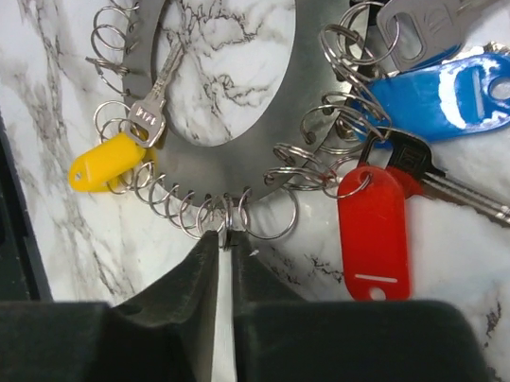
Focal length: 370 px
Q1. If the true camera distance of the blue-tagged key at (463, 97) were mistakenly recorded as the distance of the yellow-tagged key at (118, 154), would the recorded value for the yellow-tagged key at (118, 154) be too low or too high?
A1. Too low

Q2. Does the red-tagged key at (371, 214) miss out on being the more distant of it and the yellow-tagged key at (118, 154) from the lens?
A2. Yes

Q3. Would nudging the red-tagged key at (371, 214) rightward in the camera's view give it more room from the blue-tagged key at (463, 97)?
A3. No

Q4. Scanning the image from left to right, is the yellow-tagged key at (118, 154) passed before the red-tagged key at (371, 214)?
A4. Yes

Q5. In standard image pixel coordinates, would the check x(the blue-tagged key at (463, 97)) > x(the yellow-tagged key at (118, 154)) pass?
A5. Yes

